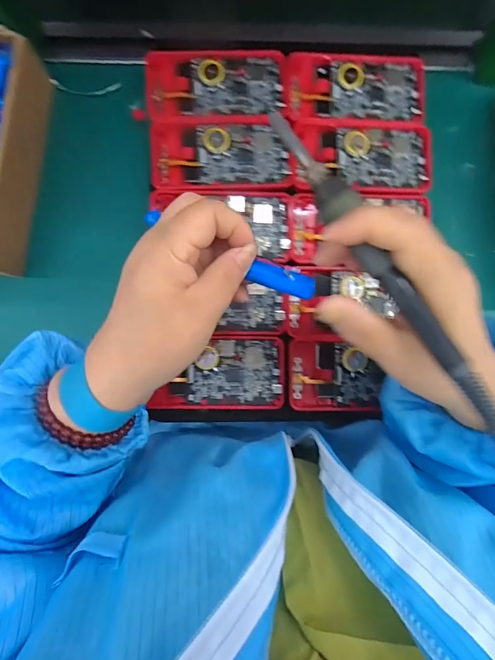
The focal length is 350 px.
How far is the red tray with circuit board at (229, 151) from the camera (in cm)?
31.6
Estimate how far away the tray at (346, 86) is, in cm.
32.6
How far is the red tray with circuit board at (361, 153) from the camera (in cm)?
31.5
